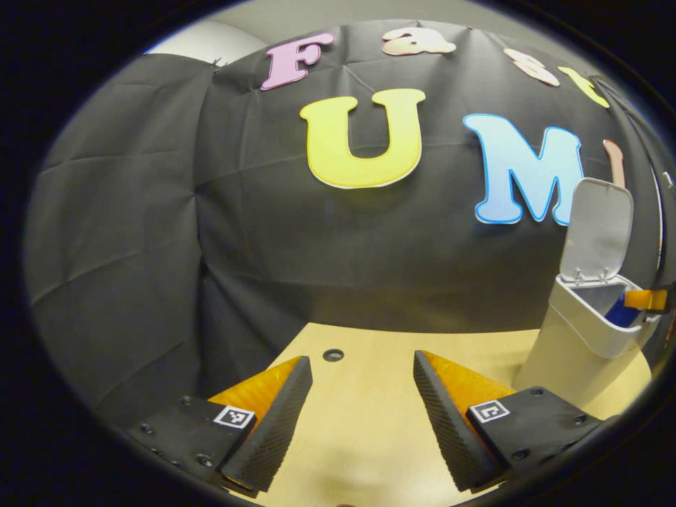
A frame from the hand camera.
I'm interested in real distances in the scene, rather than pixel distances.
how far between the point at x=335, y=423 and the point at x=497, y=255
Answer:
Close to 61.4 cm.
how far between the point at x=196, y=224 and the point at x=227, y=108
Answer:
Close to 59.4 cm.
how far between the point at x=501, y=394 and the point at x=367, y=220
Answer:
Close to 56.6 cm.
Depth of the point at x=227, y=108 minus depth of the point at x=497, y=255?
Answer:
Depth difference is 19.0 cm.
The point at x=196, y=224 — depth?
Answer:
83.5 cm from the camera.
